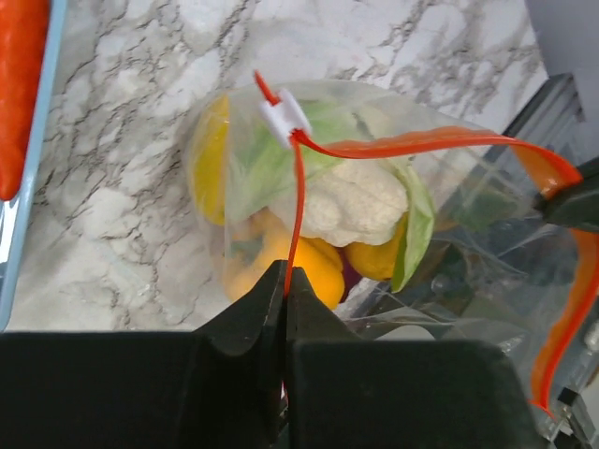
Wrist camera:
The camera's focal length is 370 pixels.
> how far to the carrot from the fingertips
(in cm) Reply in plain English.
Close to 22.0 cm.
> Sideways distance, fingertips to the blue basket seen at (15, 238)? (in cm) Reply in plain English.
From here, 14.4 cm to the left.
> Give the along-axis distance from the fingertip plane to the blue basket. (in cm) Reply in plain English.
The blue basket: 3.7 cm.
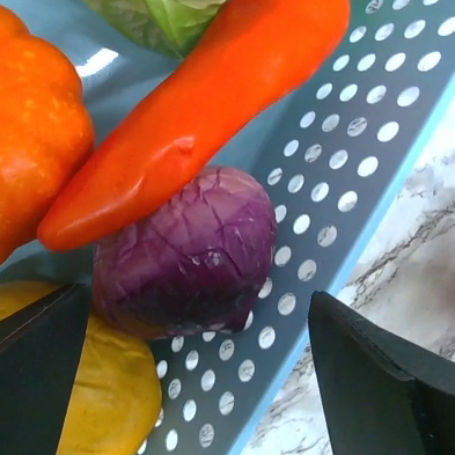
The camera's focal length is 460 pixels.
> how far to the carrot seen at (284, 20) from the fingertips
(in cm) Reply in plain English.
Close to 9.7 cm.
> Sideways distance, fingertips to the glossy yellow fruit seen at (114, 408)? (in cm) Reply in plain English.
From here, 3.1 cm to the left.
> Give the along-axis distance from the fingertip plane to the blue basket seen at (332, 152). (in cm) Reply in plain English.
The blue basket: 6.7 cm.
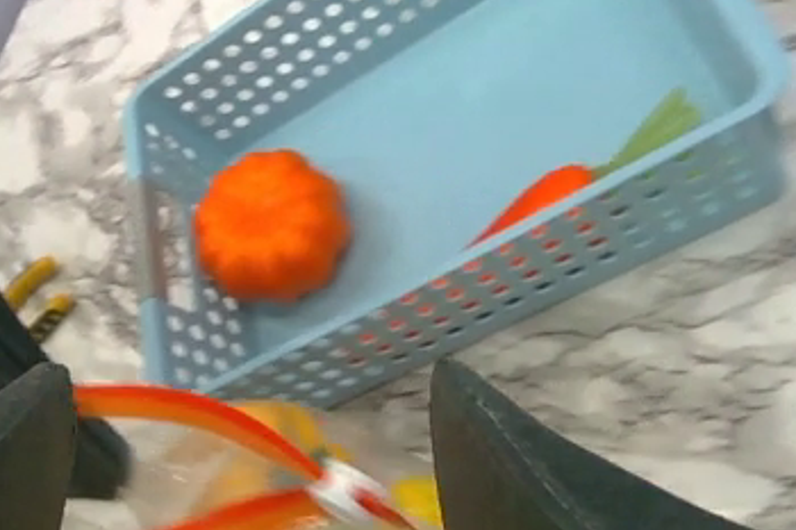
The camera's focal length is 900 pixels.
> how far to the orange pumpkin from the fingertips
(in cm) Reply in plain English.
Close to 30.8 cm.
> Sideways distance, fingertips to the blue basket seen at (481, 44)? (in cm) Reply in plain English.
From here, 11.5 cm to the right.
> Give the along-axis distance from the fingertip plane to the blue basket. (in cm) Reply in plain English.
The blue basket: 32.8 cm.
